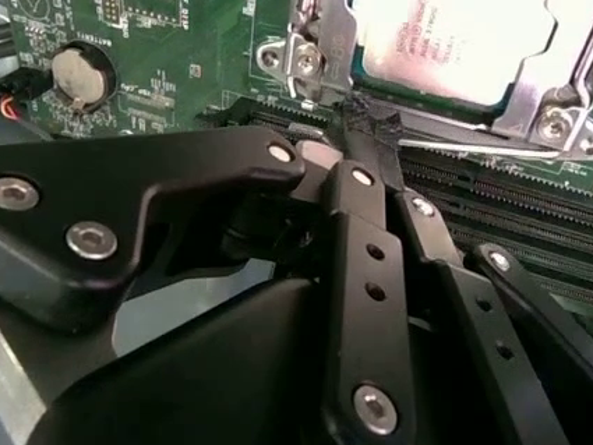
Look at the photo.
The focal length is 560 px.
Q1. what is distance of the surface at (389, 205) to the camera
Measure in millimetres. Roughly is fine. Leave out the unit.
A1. 126

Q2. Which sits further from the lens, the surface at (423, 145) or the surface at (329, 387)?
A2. surface at (423, 145)

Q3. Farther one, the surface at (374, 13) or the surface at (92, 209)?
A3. surface at (374, 13)

